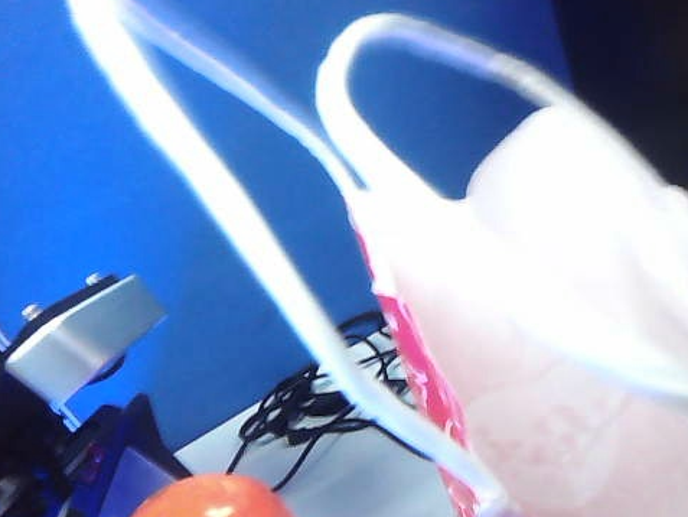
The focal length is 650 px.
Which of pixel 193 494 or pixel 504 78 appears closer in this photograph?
pixel 193 494

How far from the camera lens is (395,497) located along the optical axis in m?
0.454

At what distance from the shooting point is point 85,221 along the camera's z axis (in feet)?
1.727

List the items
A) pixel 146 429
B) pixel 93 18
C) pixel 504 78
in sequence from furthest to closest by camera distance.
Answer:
1. pixel 504 78
2. pixel 93 18
3. pixel 146 429

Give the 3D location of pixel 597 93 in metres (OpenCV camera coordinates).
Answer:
(0.124, -0.080, 0.320)

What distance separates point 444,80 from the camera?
57.7 centimetres

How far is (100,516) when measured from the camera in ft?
0.966

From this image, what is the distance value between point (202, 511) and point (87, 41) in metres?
0.372

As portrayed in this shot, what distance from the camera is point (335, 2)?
53.1cm

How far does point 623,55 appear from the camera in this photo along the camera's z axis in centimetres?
29.2

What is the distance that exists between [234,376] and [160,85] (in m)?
0.265

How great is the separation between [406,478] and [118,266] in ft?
0.938

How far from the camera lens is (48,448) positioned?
269 millimetres

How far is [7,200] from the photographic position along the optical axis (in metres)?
0.502

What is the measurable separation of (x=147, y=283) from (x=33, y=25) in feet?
0.689

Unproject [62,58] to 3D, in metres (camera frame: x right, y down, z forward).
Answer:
(-0.203, -0.144, 0.486)

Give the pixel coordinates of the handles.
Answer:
[256,250]

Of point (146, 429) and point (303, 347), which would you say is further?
point (303, 347)

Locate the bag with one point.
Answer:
[615, 409]
